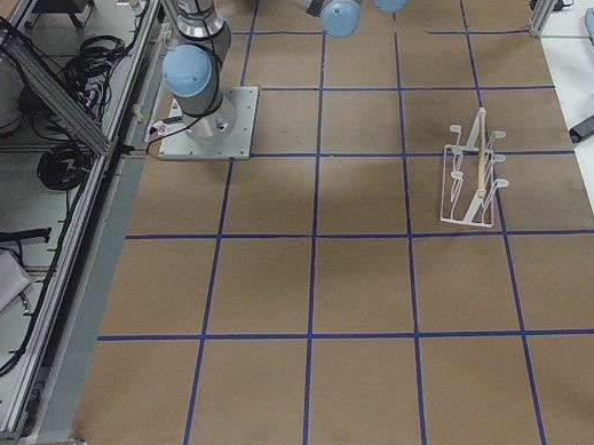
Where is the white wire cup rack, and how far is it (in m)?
(467, 168), 1.152 m
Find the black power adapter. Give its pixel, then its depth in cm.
(592, 125), 129.3 cm
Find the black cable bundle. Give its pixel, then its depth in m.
(86, 74), 2.171 m
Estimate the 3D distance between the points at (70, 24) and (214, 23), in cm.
187.0
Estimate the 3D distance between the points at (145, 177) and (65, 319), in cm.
105.2
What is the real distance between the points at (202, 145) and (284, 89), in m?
0.30
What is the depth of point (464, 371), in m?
0.91
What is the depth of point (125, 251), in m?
1.04
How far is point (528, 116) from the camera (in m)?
1.24
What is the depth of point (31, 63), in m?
1.53
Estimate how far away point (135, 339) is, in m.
0.95
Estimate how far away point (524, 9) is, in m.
1.46
